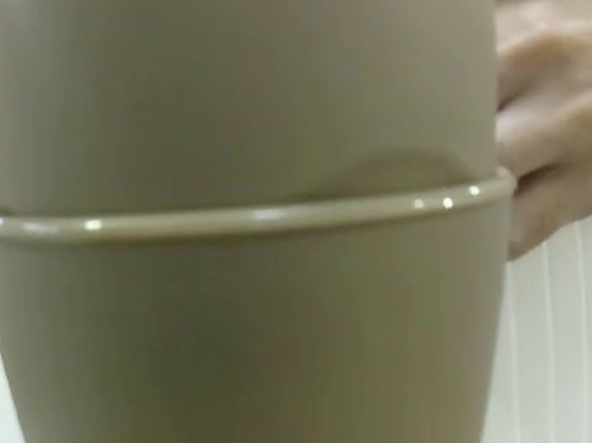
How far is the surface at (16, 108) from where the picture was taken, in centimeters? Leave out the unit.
6.0
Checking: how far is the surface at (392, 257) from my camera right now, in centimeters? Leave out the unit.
6.2
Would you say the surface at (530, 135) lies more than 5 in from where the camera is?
Yes
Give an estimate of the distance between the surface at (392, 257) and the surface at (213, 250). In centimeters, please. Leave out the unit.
1.8
